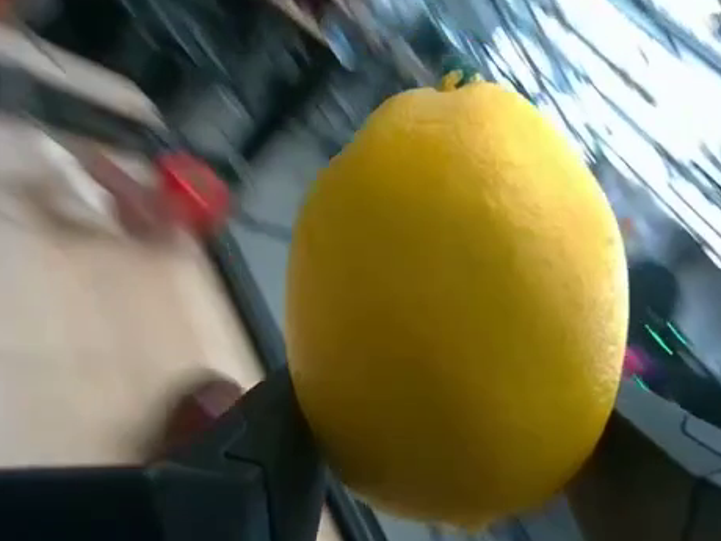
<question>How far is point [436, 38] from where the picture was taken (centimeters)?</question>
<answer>376cm.</answer>
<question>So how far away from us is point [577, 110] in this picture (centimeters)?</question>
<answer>Depth: 360cm.</answer>
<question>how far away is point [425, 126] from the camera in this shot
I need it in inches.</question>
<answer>Maybe 3in.</answer>
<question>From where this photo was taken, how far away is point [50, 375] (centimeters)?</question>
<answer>Approximately 41cm.</answer>
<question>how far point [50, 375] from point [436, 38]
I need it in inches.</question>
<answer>153in or so.</answer>
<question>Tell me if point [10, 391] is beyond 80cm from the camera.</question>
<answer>No.</answer>
